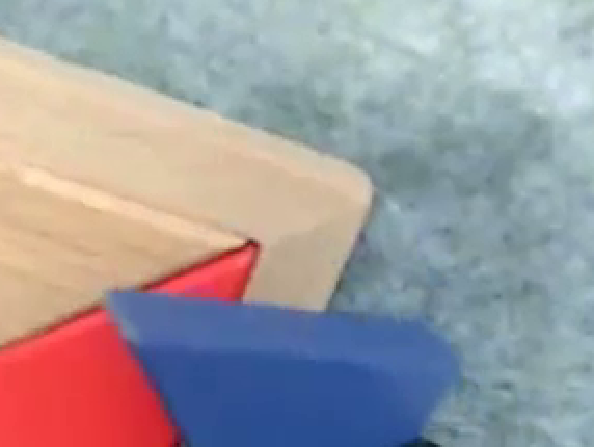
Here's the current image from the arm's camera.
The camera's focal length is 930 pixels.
In three-dimensional space, how far apart are the point at x=11, y=246 and the point at x=246, y=109? [m] Number only. 0.030
Compute the depth of the point at x=360, y=177 in camera coordinates. [m] Number only. 0.104
Depth of the point at x=426, y=57 from the viewer? [m] Number only. 0.103
Tell me the distance from the viewpoint to the point at x=221, y=159. [m] Number only. 0.099
Camera-to-point at x=246, y=109 range? [m] Number only. 0.105
Need depth of the point at x=433, y=283 from the camera. [m] Number only. 0.113
Range to the point at x=11, y=246? [m] Number only. 0.102
distance camera the point at x=393, y=267
[m] Number only. 0.112
